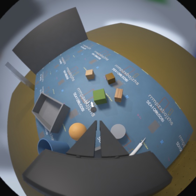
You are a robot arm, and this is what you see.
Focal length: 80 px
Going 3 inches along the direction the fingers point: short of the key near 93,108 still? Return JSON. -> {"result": true}
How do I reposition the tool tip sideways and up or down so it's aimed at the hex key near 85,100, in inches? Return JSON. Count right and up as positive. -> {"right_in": -2.3, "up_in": 1.0}
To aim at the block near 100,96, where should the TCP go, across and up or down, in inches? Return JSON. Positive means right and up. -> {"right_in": 0.2, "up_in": 1.9}
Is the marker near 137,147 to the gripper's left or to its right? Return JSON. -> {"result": "right"}
